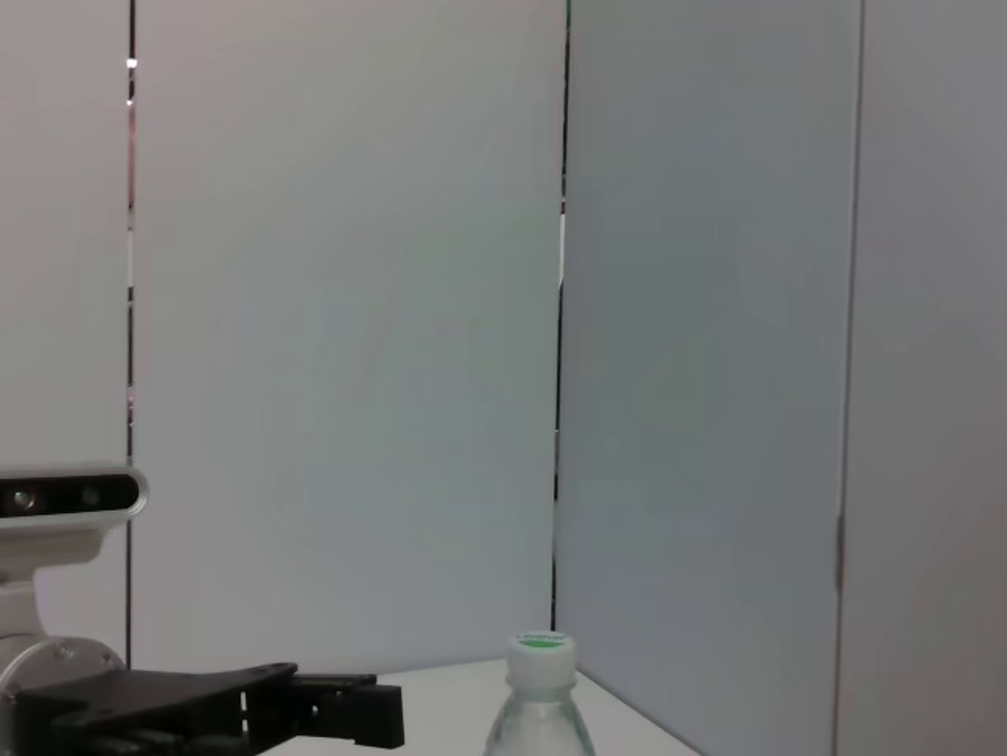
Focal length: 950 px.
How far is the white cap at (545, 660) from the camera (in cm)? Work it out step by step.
True size ≈ 3.1 cm
Edge pixels: (507, 660), (575, 660)
Apparent size = 575 - 507 = 68 px
Distance from the camera = focal length · true size / apparent size = 950 · 3.1 / 68 = 43.3 cm
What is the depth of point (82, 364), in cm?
78.9
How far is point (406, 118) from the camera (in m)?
0.890
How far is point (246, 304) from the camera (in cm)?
83.8
